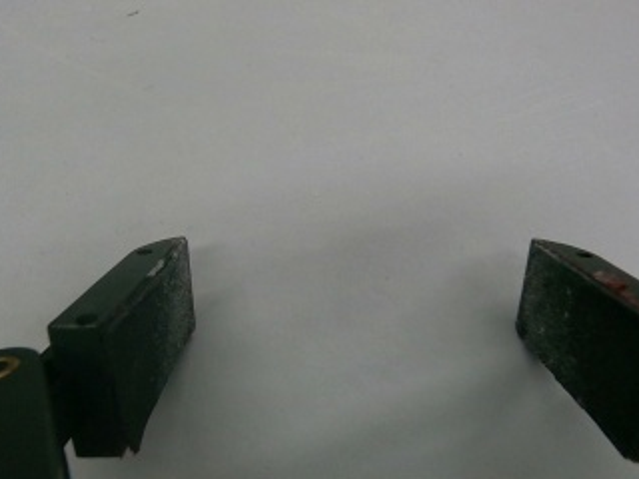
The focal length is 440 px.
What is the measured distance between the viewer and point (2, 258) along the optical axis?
0.117 meters

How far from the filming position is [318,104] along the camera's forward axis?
0.143m

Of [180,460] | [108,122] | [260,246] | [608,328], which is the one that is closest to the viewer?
[608,328]

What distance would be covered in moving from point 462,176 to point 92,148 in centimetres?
11.4

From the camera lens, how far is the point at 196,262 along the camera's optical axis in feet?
0.381

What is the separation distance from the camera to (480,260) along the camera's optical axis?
0.116m

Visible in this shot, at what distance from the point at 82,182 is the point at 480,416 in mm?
125

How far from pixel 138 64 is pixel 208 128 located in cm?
4.1

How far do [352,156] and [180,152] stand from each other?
5.3 cm

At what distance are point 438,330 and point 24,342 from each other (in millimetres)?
103

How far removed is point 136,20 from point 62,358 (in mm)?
146

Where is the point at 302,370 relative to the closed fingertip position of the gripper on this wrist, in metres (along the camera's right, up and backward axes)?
(-0.012, -0.024, 0.010)

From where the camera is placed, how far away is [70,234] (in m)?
0.120

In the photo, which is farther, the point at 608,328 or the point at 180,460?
the point at 180,460

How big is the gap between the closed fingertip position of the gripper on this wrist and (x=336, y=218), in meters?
0.016

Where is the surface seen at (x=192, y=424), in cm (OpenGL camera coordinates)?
(-2.9, -4.2, -9.8)

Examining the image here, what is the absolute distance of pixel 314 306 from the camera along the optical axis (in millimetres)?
111

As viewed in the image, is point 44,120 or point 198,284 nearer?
point 198,284

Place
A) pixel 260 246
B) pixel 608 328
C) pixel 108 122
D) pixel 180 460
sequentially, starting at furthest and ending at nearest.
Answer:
pixel 108 122
pixel 260 246
pixel 180 460
pixel 608 328

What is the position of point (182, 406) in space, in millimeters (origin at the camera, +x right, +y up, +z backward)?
(-32, -39, -100)

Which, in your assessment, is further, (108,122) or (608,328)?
(108,122)

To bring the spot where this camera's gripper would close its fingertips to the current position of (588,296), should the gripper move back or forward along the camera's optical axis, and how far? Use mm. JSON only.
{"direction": "back", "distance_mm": 40}

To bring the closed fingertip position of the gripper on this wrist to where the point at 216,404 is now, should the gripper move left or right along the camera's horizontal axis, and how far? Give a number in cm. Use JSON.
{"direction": "left", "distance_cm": 3.2}

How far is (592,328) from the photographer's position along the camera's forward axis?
0.073 meters

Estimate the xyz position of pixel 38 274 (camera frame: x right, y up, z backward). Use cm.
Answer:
(-7.5, -0.9, -11.5)

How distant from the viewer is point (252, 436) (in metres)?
0.097

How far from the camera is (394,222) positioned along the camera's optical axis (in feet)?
0.399
